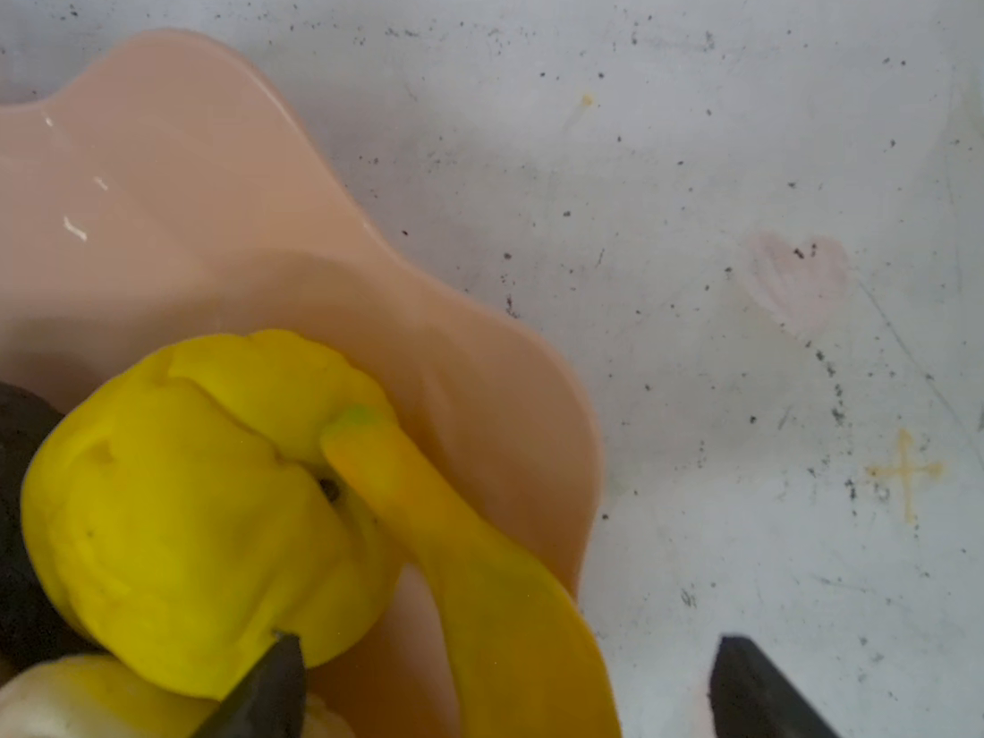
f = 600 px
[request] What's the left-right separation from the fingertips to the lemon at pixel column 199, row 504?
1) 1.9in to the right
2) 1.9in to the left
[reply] 2)
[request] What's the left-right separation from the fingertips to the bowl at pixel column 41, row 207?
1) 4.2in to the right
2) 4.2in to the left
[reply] 2)
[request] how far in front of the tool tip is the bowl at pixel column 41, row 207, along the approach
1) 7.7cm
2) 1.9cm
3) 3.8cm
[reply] 1)
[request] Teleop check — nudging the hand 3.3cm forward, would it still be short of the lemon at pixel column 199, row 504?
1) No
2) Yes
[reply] 1)
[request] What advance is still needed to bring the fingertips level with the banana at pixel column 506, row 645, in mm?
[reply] 5mm.
